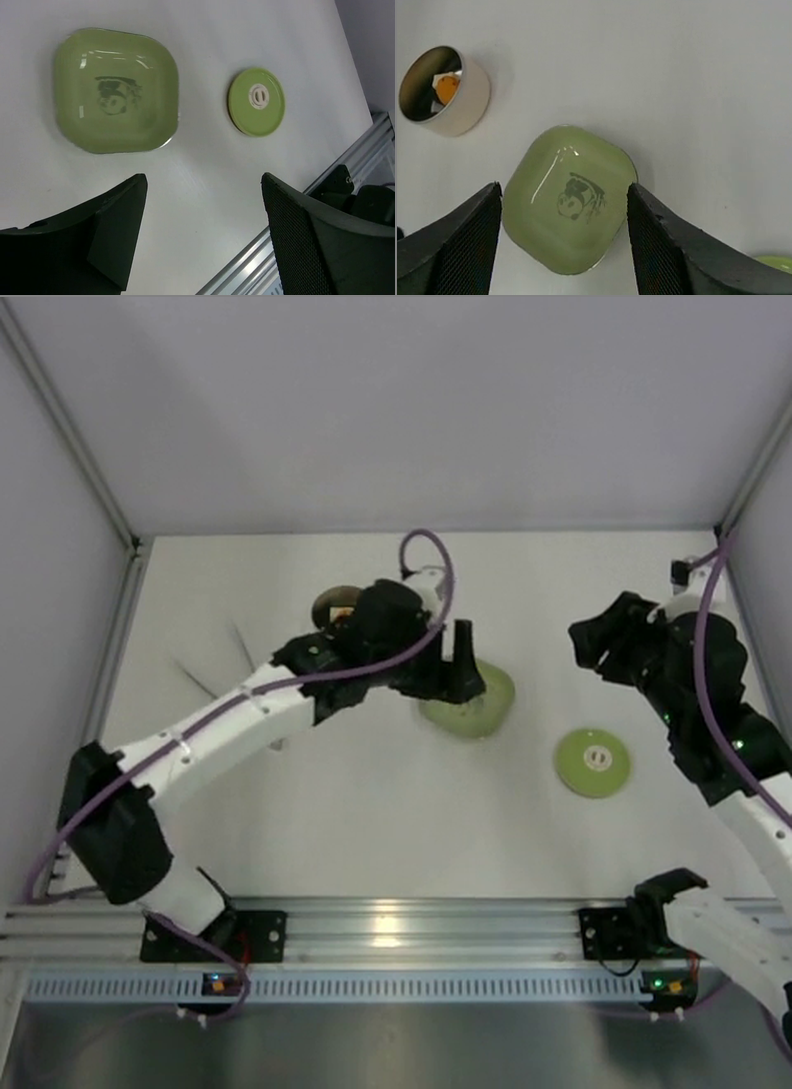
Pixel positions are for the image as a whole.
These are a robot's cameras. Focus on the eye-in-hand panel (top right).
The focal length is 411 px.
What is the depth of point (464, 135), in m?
0.575
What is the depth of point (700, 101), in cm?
43.8
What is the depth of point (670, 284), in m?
0.085
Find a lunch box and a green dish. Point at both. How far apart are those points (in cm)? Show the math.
Lunch box: pixel (462, 106), depth ≈ 52.9 cm
Green dish: pixel (551, 240), depth ≈ 45.3 cm
Difference across the image ≈ 19.4 cm
Depth difference = 52.9 − 45.3 = 7.6 cm
Straight-line distance = √(difference across the image² + depth difference²) = √(19.4² + 7.6²) = 20.8 cm
